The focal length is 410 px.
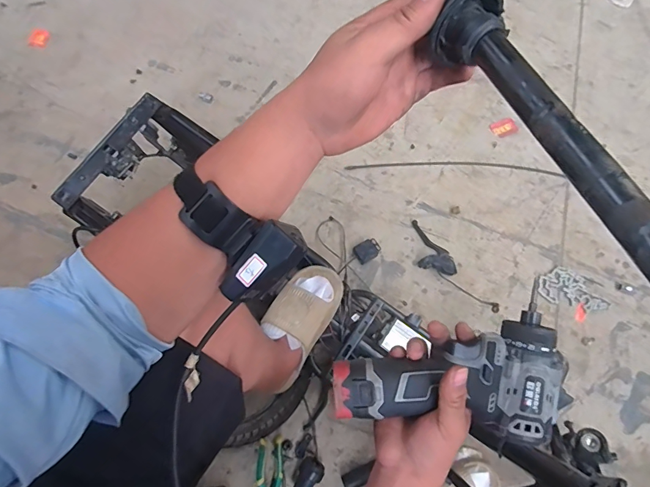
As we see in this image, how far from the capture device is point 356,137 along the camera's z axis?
0.317m

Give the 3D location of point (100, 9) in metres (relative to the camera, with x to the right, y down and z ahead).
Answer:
(-0.702, -0.733, 1.297)

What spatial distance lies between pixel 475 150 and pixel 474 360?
89.7 centimetres

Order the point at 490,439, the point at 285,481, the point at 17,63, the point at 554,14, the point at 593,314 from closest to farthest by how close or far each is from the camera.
the point at 490,439 → the point at 285,481 → the point at 593,314 → the point at 17,63 → the point at 554,14

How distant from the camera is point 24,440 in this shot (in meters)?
0.236

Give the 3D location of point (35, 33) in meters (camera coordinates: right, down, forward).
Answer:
(-0.862, -0.625, 1.236)

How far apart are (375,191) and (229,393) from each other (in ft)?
2.497

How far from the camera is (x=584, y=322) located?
992mm

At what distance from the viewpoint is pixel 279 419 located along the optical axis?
2.861 feet

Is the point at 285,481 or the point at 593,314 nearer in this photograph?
the point at 285,481

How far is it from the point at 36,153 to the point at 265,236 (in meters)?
1.115

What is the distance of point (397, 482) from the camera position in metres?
0.371

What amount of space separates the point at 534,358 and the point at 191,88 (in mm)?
1186

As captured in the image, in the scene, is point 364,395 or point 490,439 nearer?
point 364,395

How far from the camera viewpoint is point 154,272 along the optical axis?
302 mm

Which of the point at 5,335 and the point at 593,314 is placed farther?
the point at 593,314

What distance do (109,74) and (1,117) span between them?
0.304 meters

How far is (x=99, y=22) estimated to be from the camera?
127.8 cm

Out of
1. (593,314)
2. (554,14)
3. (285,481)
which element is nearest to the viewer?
(285,481)

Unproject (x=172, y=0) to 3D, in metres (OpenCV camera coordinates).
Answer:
(-0.476, -0.761, 1.292)

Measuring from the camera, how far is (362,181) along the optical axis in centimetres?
111.7

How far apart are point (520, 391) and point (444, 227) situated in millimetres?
741

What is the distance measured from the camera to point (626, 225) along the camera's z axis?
0.624ft
